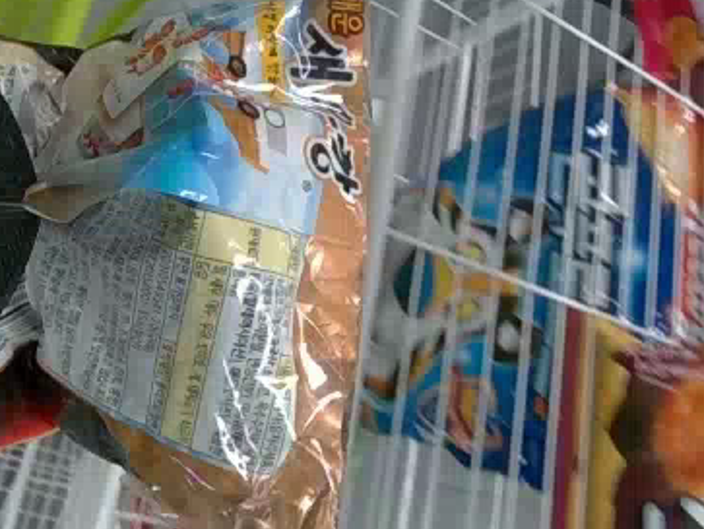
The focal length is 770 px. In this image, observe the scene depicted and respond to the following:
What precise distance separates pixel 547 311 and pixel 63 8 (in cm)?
33.6

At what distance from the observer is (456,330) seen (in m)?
0.521

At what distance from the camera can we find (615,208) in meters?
0.493

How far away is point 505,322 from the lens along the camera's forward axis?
510mm

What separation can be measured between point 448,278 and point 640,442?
189 millimetres

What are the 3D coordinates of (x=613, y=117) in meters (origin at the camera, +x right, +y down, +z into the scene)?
(0.171, -0.098, 0.508)

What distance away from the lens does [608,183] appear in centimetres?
49.9

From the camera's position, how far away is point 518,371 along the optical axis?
19.21 inches

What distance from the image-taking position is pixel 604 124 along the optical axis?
507mm

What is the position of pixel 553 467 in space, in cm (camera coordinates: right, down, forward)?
(10.3, 10.4, 41.2)

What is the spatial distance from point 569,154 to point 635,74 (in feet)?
0.220

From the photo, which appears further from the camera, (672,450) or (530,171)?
(530,171)

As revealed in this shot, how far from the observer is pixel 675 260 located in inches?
18.95

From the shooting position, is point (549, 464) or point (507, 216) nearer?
point (549, 464)

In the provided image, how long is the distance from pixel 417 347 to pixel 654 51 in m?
0.247

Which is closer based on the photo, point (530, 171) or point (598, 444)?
point (598, 444)

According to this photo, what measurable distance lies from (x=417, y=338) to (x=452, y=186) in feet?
0.380

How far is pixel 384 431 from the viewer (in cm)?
55.9

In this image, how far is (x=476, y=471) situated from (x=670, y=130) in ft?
0.826

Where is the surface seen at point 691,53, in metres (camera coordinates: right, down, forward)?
(0.205, -0.129, 0.469)

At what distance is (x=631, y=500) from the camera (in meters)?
0.370
